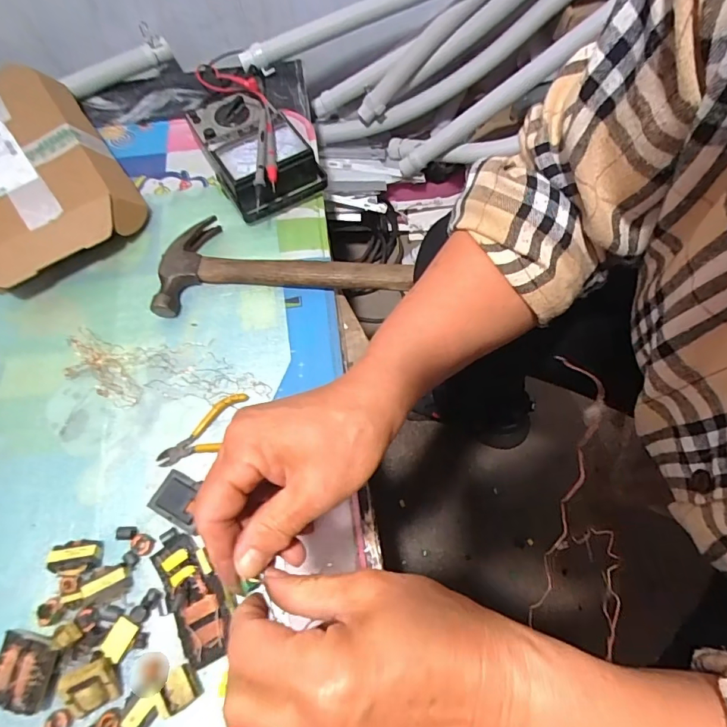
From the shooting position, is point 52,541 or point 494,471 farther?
point 494,471

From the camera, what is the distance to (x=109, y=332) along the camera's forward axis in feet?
1.725

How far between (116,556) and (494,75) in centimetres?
87.9

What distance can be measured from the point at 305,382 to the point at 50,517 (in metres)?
0.276

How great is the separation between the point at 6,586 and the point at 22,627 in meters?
0.041

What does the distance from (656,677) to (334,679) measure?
0.148 metres

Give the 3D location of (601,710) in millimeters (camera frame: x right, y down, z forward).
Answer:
(96, 140, 188)

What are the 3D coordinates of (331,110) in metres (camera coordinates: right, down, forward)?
(-0.057, -0.446, 0.821)

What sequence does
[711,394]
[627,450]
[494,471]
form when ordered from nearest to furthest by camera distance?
[711,394] < [627,450] < [494,471]

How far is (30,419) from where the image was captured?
488mm

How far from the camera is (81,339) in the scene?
50.3cm

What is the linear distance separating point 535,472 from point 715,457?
52.2 cm

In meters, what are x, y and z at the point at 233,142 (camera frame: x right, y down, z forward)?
(-0.161, -0.274, 0.578)

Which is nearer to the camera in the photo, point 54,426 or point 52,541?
point 52,541

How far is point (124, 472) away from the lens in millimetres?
465

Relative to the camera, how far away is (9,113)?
0.589m

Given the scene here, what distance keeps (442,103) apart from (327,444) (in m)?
0.796

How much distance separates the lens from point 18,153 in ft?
1.862

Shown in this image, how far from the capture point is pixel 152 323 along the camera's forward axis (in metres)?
0.532

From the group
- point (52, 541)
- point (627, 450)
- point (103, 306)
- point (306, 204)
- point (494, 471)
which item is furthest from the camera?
point (494, 471)

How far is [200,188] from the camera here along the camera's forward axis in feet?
1.999

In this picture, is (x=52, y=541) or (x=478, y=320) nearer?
(x=478, y=320)

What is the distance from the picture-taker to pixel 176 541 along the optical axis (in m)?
0.431
